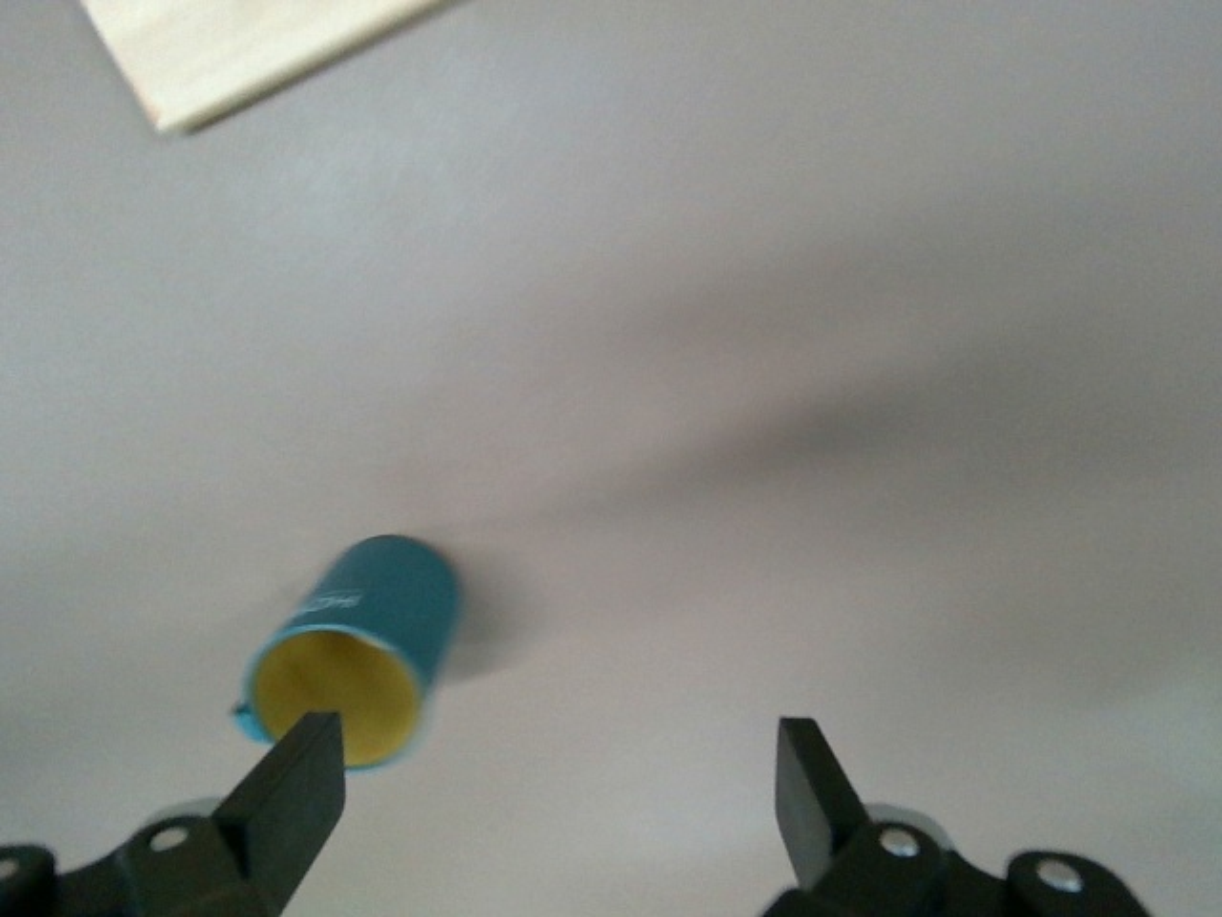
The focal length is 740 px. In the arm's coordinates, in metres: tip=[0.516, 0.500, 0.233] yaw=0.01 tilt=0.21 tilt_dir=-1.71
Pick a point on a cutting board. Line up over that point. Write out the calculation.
Cutting board: at (197, 58)
Where the gripper would land: (603, 433)
Error right in the image ≈ -0.175 m
Error up in the image ≈ 0.178 m
Image right, in the arm's axes = (cos(yaw), sin(yaw)) = (cos(0.01), sin(0.01)) = (1.000, 0.010)
Image up, in the arm's axes = (-sin(yaw), cos(yaw)) = (-0.010, 1.000)
Move = error right × image right + error up × image up = -0.175 × (1.000, 0.010) + 0.178 × (-0.010, 1.000) = (-0.177, 0.176) m
Target = tip + move = (0.516, 0.500) + (-0.177, 0.176) = (0.339, 0.676) m
Length of the move = √((-0.177)² + 0.176²) = 0.250 m
Lined up before the move (within 0.02 m)? 0.250 ≥ 0.02, so no
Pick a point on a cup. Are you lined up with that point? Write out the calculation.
Cup: at (384, 631)
Where the gripper would land: (603, 433)
Error right in the image ≈ -0.092 m
Error up in the image ≈ -0.058 m
Image right, in the arm's axes = (cos(yaw), sin(yaw)) = (cos(0.01), sin(0.01)) = (1.000, 0.010)
Image up, in the arm's axes = (-sin(yaw), cos(yaw)) = (-0.010, 1.000)
Move = error right × image right + error up × image up = -0.092 × (1.000, 0.010) + (-0.058) × (-0.010, 1.000) = (-0.091, -0.059) m
Target = tip + move = (0.516, 0.500) + (-0.091, -0.059) = (0.425, 0.441) m
Length of the move = √((-0.091)² + (-0.059)²) = 0.108 m
Lined up (within 0.02 m)? 0.108 ≥ 0.02, so no
